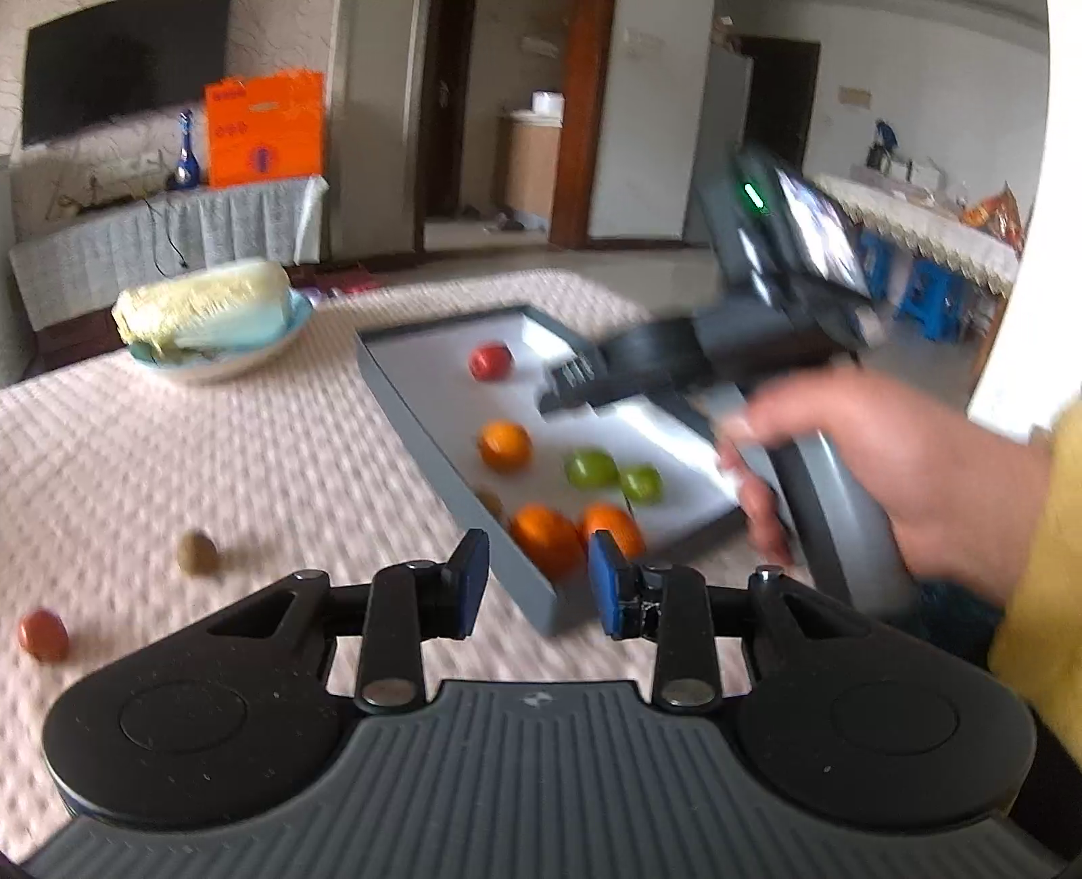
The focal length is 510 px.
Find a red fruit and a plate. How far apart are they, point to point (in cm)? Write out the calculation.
Red fruit: at (490, 361), depth: about 40.7 cm
Plate: at (197, 367), depth: about 36.8 cm
Difference in the image plane: about 26.1 cm
Depth difference = 40.7 - 36.8 = 3.9 cm
Straight-line distance = sqrt(difference in the image plane^2 + depth difference^2) = sqrt(26.1^2 + 3.9^2) = 26.4 cm
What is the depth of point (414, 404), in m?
0.384
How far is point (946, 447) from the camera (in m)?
0.130
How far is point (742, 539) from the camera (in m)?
0.286
